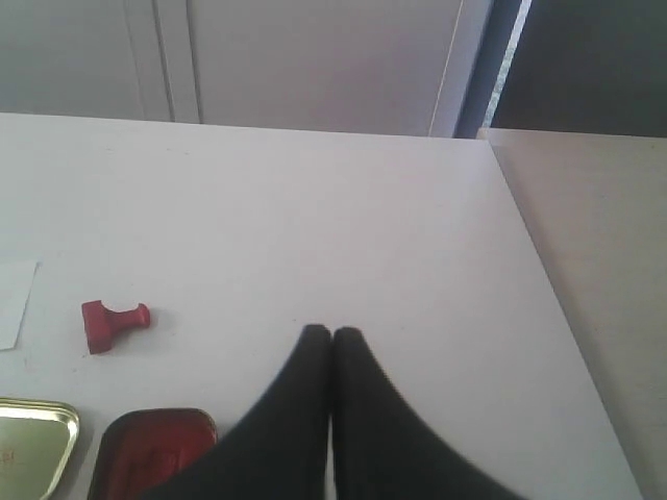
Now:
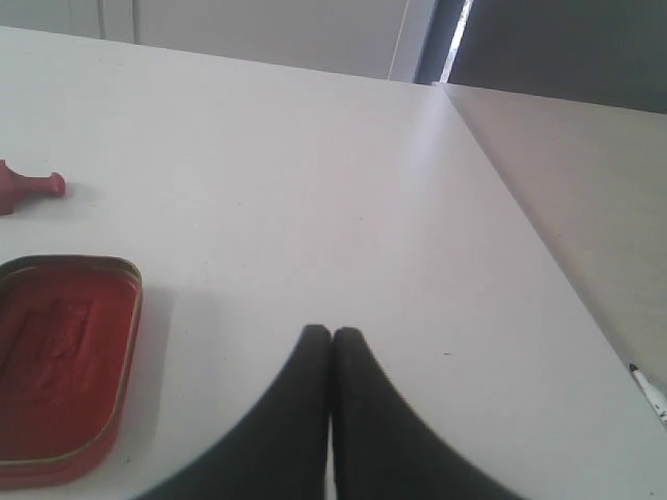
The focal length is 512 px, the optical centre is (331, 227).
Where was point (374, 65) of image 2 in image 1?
[423, 90]
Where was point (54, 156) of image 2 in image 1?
[138, 277]
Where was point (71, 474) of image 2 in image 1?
out of view
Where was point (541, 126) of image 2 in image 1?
[591, 179]
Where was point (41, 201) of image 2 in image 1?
[131, 332]
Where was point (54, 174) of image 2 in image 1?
[140, 305]
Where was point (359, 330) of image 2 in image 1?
on the gripper
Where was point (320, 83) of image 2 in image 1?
[367, 150]
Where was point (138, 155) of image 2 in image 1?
[206, 268]
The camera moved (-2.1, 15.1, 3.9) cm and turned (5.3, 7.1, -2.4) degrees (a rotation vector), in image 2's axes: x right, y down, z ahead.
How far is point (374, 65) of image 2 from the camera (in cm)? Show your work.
Match in image 1: (423, 90)
Lens distortion: small
With the camera's turn undone = (423, 90) rotated by (-5.3, -7.1, 2.4) degrees = (362, 144)
Shift in y = 144 − 65 = 79 px
Pixels from centre = 144 − 227 = -83 px
Depth = (focal length × move down − pixels from centre × move ahead) / shift = (512 × 15.1 − (-83) × 3.9) / 79 = (7731.2 − (-323.7)) / 79 = 8054.9 / 79 = 102.0 cm
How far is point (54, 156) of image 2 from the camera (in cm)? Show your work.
Match in image 1: (138, 277)
Lens distortion: small
With the camera's turn undone = (138, 277) rotated by (-5.3, -7.1, 2.4) degrees = (55, 320)
Shift in y = 320 − 156 = 164 px
Pixels from centre = 320 − 227 = 93 px
Depth = (focal length × move down − pixels from centre × move ahead) / shift = (512 × 15.1 − 93 × 3.9) / 164 = (7731.2 − 362.7) / 164 = 7368.5 / 164 = 44.9 cm
